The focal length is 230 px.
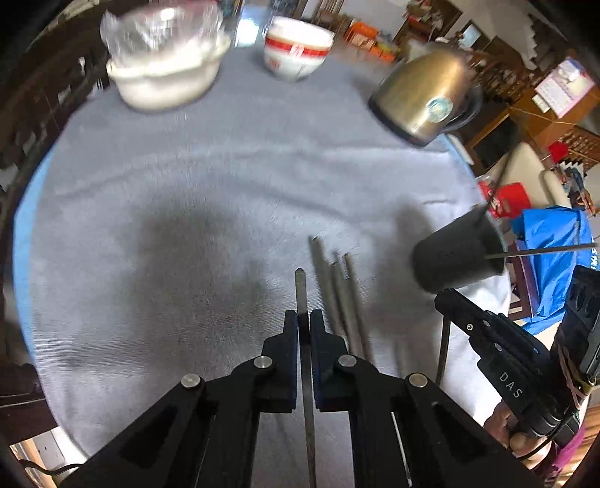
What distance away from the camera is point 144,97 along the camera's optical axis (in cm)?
19.6

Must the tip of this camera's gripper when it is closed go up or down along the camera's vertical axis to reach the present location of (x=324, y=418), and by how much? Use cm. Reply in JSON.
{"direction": "down", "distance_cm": 11.0}

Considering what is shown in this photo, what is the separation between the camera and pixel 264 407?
66 mm

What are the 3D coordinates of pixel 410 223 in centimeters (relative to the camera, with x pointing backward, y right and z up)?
(-28.5, 15.1, 4.6)

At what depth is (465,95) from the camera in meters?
0.269

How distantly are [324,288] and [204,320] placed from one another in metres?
0.111

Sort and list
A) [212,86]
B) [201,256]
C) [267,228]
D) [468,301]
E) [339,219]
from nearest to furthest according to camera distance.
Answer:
[468,301] → [201,256] → [267,228] → [339,219] → [212,86]

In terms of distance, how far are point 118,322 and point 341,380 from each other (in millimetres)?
186

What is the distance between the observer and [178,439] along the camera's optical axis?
1.57 inches

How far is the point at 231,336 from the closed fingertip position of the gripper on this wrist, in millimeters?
78

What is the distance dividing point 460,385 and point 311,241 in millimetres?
288

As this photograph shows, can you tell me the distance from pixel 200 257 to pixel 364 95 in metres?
0.463

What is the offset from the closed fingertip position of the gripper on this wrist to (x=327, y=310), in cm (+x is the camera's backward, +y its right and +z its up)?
(-7.6, 2.6, -1.4)

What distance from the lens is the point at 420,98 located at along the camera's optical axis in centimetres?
28.0

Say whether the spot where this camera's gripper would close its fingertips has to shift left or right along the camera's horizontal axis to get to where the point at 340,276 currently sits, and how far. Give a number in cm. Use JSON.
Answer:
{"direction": "right", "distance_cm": 4.0}

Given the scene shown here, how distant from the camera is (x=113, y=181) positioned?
0.596 ft

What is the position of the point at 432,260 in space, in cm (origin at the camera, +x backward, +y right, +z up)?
(-22.8, 14.9, -0.3)

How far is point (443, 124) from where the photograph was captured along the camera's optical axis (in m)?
0.325

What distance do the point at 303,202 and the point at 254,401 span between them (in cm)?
20.7

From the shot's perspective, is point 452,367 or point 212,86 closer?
point 452,367

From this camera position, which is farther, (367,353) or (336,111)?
(336,111)

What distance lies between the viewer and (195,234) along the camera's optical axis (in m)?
0.195

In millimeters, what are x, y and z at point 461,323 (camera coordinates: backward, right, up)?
(-137, 122, -50)

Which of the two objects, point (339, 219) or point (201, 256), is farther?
point (339, 219)

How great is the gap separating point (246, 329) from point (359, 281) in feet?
0.393

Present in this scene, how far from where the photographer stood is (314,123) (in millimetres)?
298

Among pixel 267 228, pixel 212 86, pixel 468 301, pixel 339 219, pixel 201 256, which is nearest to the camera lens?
pixel 468 301
